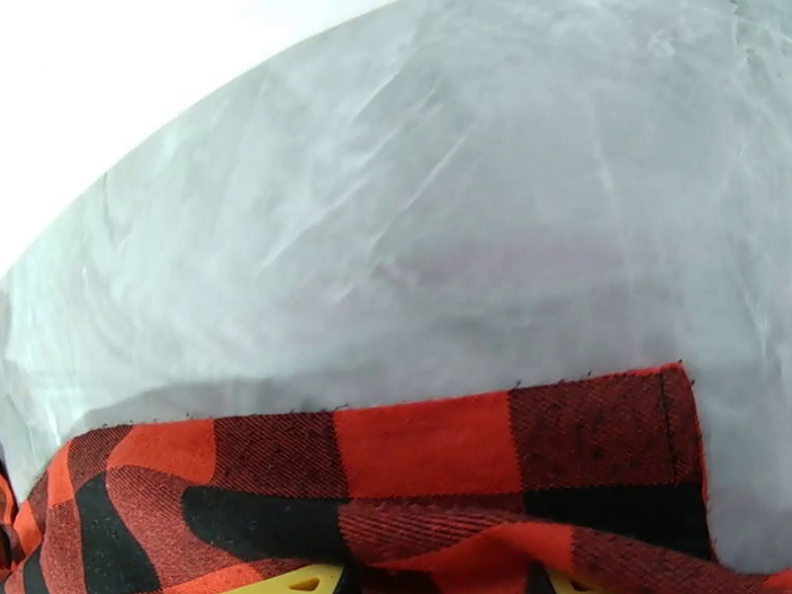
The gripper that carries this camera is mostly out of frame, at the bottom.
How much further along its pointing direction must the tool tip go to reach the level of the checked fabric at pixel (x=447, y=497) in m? Approx. 0.013 metres.
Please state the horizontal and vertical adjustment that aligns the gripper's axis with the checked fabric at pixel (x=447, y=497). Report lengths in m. Move the gripper 0.001 metres to the left and 0.012 metres up.
